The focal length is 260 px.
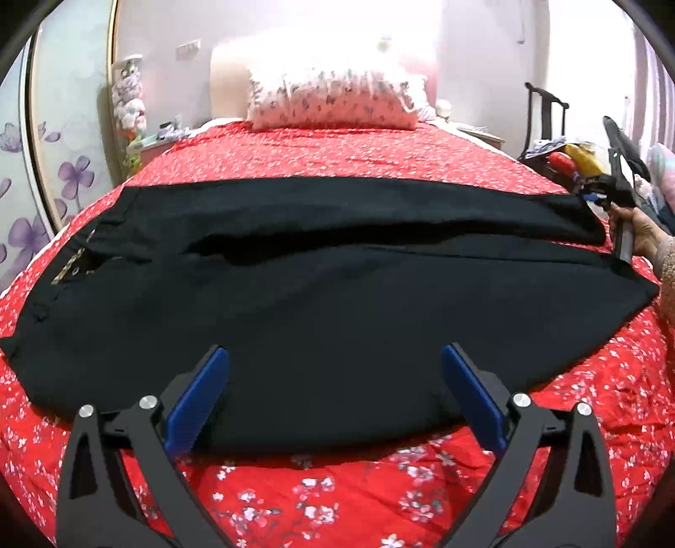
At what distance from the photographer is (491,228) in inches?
11.11

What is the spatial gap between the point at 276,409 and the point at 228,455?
3.5 centimetres

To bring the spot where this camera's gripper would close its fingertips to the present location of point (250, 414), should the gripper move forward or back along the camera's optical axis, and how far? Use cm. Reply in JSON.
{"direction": "back", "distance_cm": 2.4}

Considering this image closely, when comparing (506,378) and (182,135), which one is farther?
(182,135)

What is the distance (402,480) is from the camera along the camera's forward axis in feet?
0.278

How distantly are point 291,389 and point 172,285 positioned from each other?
0.146m

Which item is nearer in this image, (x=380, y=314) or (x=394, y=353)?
(x=394, y=353)

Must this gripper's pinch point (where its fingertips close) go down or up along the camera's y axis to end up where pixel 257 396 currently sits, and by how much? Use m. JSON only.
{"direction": "down", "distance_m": 0.026}

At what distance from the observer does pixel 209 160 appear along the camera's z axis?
23.76 inches

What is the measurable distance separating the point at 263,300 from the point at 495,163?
2.652 ft

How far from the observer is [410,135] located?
863 mm

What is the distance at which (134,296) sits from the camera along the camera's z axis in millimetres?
178

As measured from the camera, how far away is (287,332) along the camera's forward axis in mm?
158

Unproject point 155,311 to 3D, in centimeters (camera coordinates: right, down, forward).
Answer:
(-14.3, 2.8, 16.6)

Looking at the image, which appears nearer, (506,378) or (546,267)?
(506,378)

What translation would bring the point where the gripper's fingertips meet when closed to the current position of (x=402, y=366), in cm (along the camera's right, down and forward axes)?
(3.7, 1.7, 0.7)

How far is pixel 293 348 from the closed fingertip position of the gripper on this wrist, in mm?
32

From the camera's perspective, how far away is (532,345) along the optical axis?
0.144 metres

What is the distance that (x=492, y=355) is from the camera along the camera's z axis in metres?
0.143

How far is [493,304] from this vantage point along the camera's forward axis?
0.185m

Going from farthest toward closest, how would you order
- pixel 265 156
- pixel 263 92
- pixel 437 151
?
pixel 263 92, pixel 437 151, pixel 265 156

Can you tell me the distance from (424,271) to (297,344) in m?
0.132

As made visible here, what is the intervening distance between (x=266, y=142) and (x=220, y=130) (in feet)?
1.713

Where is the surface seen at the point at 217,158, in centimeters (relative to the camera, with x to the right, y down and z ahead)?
(-33.5, -32.8, 61.5)

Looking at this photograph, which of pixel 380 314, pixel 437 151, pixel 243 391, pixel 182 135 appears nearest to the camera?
pixel 243 391

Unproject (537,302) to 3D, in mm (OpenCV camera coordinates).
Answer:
(183, 25, 183)

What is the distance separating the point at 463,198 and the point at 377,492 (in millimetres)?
372
